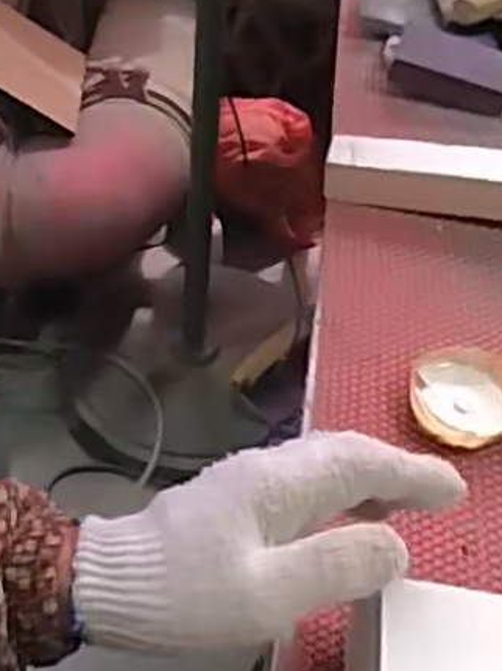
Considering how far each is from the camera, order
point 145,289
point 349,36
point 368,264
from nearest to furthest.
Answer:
point 368,264
point 349,36
point 145,289

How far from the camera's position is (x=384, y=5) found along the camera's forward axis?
0.784 m

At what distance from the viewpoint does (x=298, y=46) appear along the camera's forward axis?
1.629m

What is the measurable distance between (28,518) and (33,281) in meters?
0.947

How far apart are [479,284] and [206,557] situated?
1.105 feet

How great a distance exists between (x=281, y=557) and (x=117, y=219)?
932mm

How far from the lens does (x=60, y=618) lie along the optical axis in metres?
0.370

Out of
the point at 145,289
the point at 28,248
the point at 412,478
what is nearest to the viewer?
the point at 412,478

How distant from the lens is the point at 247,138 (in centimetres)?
149.7

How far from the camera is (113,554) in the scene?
14.82 inches

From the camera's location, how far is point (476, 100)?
73.8 cm

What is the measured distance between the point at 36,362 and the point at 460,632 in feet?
3.596

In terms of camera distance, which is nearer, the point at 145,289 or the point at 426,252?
the point at 426,252

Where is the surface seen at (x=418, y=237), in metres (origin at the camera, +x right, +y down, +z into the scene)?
(0.115, -0.069, 0.652)

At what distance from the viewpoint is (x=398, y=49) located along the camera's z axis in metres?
0.751

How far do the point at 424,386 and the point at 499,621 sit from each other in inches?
6.80

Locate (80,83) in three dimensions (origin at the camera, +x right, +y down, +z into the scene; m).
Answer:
(-0.244, -0.361, 1.267)

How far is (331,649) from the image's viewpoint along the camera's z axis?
0.471 meters

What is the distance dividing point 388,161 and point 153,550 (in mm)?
373

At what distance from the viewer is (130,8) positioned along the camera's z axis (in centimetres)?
151.0

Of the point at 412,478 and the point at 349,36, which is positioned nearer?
the point at 412,478

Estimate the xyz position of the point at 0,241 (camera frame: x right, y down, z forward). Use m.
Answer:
(-0.350, -0.132, 1.242)
